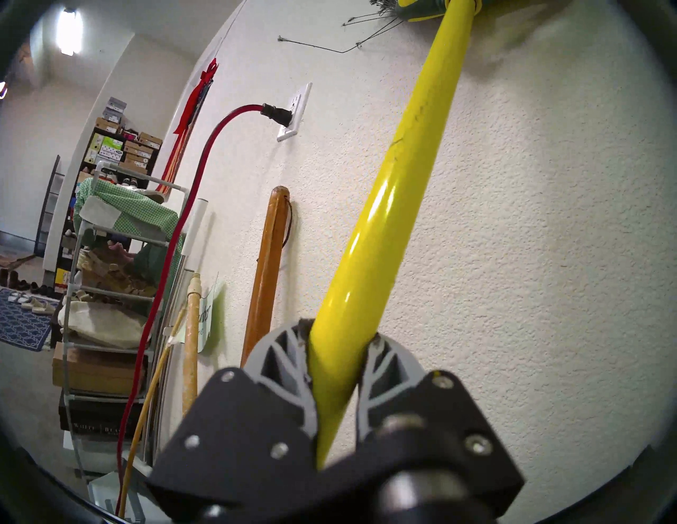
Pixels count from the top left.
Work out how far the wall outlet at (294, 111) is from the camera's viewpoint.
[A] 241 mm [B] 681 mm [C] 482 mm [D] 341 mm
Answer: [C] 482 mm
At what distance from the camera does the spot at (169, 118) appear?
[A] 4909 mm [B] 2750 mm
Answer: [B] 2750 mm
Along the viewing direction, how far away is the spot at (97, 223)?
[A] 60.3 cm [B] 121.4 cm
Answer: [A] 60.3 cm
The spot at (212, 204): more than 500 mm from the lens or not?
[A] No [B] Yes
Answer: [B] Yes
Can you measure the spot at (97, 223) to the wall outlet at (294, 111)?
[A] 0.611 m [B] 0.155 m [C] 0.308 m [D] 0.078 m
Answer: [A] 0.611 m
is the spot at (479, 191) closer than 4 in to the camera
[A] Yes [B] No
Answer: [B] No
